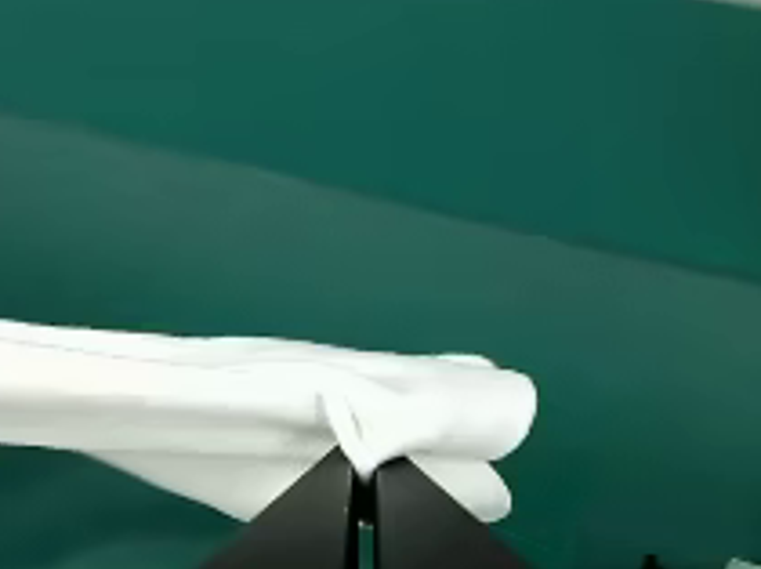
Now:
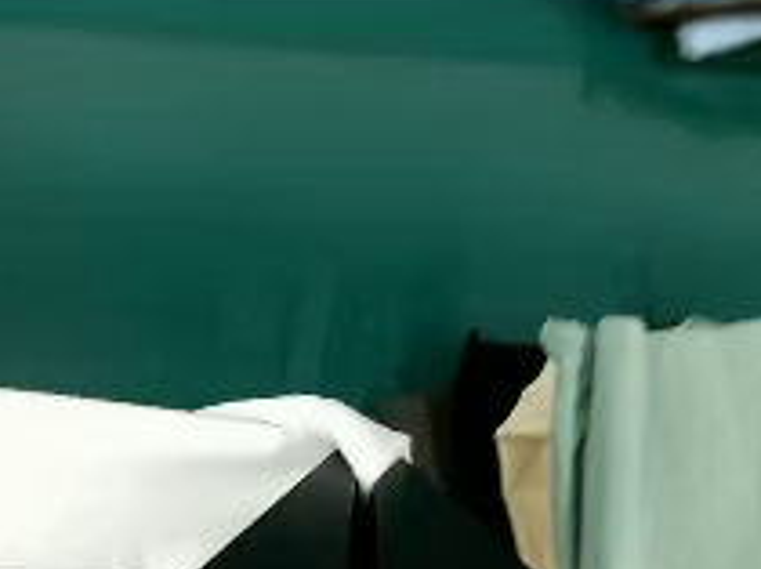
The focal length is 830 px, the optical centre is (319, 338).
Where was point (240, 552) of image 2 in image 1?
on the gripper
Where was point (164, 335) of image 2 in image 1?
hidden
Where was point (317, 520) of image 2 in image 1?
on the gripper
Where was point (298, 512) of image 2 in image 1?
on the gripper
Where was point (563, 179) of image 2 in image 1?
out of view
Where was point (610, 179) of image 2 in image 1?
out of view
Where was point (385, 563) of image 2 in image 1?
on the gripper
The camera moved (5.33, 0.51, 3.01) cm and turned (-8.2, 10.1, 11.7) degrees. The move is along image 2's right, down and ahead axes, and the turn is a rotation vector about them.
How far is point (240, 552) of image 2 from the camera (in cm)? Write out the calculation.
Match in image 1: it moves with the camera, so can't triangulate
Depth by eye ≈ 11.5 cm
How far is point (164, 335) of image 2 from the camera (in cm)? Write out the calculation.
Match in image 1: hidden, so can't triangulate
Depth by eye ≈ 57.3 cm
